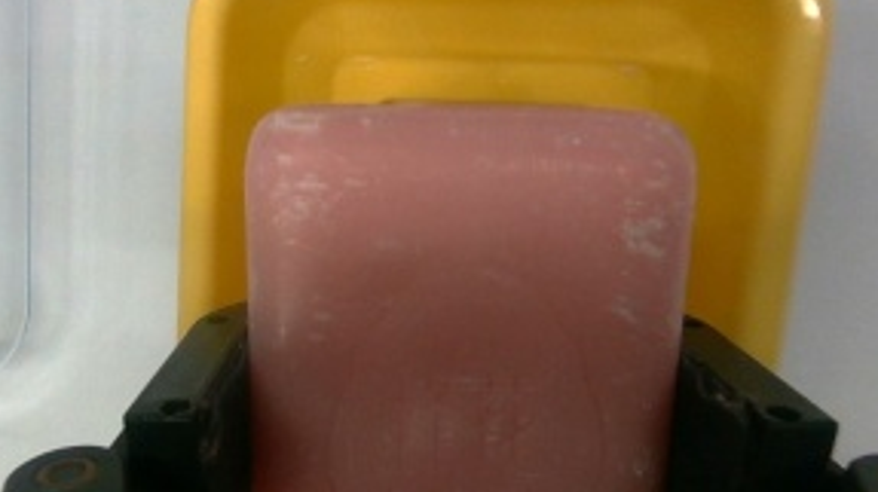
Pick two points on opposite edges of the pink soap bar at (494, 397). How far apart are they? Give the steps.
Actual size ≈ 4.6 cm
Edge pixels: (255, 397), (671, 397)
Size in the image = 671 - 255 = 416 px
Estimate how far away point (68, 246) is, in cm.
15.2
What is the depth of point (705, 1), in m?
0.10
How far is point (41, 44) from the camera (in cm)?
14.6
